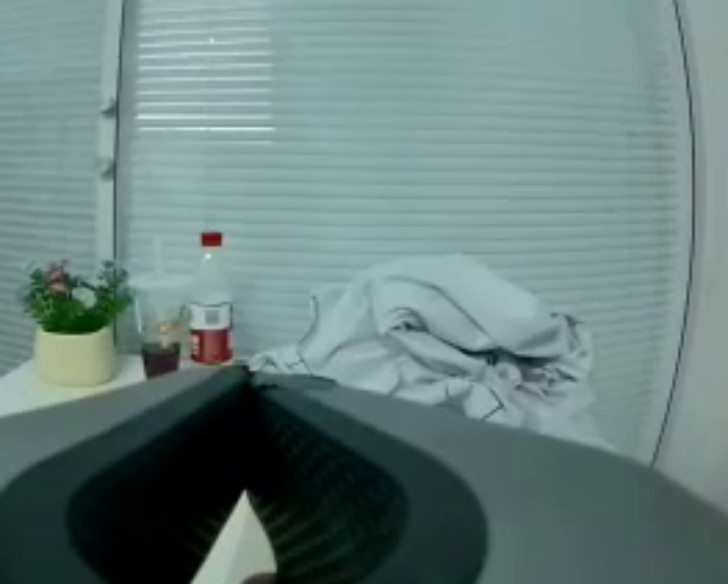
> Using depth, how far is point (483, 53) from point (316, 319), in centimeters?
Around 51.6 cm.
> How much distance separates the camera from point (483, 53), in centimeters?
Approximately 64.1 cm.
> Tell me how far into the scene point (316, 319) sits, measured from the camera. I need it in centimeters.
64.3 cm, roughly.
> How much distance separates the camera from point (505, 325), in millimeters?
That's 549 mm.
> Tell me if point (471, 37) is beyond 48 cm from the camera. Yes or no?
yes
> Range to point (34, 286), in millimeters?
The depth is 498 mm.
